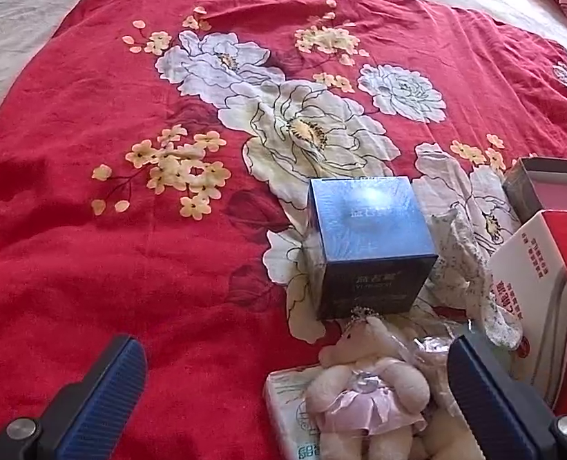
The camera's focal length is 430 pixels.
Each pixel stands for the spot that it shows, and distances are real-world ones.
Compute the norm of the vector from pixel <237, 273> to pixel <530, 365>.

0.225 meters

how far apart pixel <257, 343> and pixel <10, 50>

0.472 meters

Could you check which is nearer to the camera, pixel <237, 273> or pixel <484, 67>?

pixel <237, 273>

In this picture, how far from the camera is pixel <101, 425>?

0.087 meters

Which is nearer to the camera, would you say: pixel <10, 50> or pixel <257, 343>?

pixel <257, 343>

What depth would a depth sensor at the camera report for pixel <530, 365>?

0.258 meters

